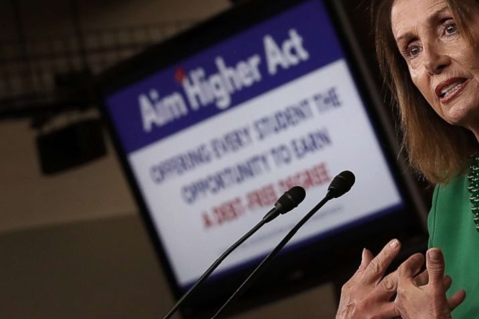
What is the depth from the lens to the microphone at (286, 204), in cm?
720.1
